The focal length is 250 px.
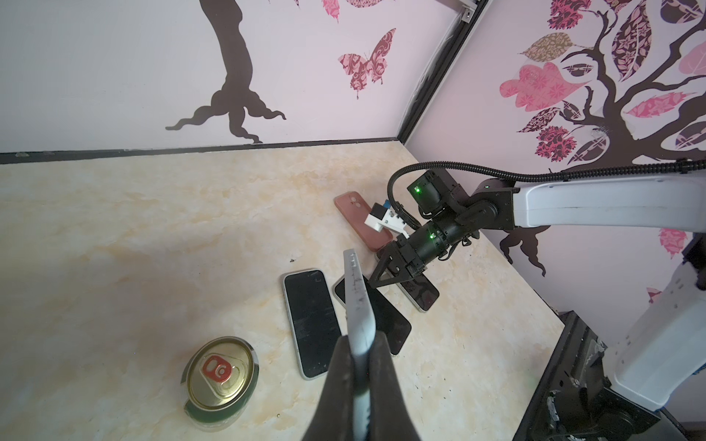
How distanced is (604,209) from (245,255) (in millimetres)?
506

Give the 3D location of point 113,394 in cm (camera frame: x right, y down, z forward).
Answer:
(-26.2, 18.5, 26.5)

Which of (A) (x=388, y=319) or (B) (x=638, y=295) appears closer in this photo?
(A) (x=388, y=319)

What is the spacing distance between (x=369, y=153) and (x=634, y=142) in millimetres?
618

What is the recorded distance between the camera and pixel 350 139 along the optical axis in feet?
2.752

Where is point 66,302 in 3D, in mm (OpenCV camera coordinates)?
(-348, 105, 296)

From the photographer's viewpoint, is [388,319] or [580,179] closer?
[580,179]

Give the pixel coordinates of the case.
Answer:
[360,215]

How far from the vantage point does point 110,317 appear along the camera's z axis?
0.302m

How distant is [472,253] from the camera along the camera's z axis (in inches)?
26.27

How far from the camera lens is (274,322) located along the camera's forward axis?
1.217ft

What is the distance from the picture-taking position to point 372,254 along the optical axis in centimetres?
52.8

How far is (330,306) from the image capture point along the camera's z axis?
0.409 m

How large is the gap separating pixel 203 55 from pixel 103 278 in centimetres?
37.7

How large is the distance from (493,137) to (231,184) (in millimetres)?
727

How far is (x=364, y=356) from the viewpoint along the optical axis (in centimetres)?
7.9

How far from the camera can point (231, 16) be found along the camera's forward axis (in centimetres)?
43.8

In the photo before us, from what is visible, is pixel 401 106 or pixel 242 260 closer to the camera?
pixel 242 260
